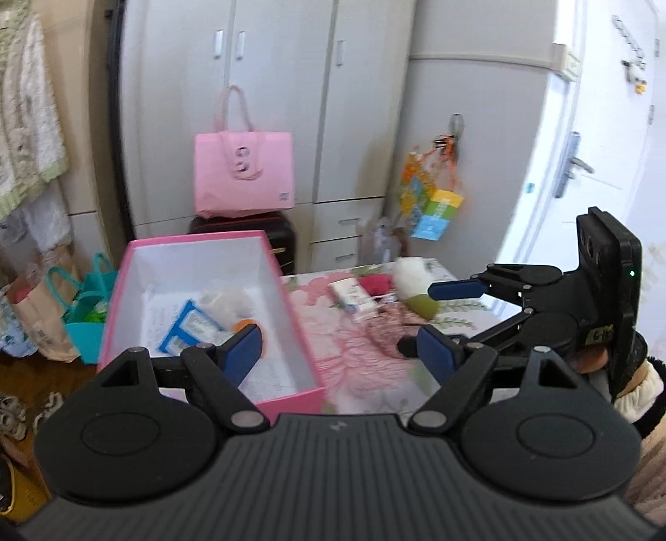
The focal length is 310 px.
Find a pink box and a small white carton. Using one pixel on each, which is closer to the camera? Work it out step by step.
Pink box: pixel (125, 287), depth ≈ 32.8 cm
Small white carton: pixel (354, 296), depth ≈ 49.7 cm
Comparison: 32.8 < 49.7
Answer: pink box
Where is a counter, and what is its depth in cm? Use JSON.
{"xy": [354, 375], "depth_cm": 38.8}
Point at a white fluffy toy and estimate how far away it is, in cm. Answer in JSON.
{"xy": [410, 273], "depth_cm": 49.4}
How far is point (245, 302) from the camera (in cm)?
43.4
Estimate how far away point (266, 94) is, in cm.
91.7
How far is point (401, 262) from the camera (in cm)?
50.5
